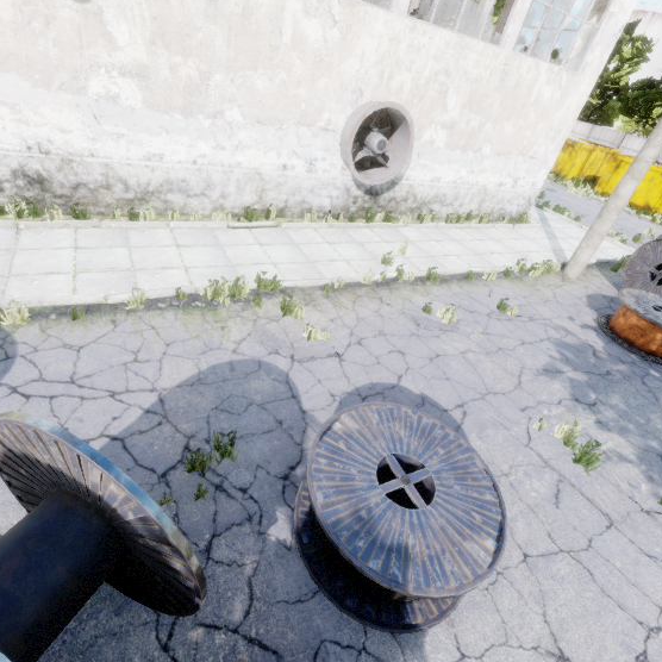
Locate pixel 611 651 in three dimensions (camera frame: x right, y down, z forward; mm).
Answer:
(2822, 3227, 4006)

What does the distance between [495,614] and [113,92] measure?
35.4ft

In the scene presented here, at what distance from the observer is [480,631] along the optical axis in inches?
153

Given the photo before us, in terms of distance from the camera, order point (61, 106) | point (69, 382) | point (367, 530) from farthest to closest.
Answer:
point (61, 106)
point (69, 382)
point (367, 530)

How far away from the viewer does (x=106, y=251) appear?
7.88 meters

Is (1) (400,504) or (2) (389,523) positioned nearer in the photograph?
(2) (389,523)

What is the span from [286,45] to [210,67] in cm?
187

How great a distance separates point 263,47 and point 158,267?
18.4ft

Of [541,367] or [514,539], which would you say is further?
[541,367]

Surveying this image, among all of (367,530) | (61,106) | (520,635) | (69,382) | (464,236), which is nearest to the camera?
(367,530)

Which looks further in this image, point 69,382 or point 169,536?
point 69,382

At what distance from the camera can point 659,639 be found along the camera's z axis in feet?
13.8

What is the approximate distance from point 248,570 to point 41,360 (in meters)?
4.11

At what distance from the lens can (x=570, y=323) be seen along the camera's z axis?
9.74 meters

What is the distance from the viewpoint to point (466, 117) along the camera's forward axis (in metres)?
12.1

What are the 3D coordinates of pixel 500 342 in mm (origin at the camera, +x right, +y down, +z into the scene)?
(3648, 229, 8296)

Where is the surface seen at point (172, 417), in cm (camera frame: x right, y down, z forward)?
(-212, 114, 506)

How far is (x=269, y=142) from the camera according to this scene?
9843 millimetres

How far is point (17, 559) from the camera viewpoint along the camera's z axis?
236cm

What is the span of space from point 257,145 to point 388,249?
4.54 metres

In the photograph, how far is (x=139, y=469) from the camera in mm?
4414

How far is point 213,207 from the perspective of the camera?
10.2 m

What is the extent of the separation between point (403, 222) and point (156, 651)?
12197 millimetres
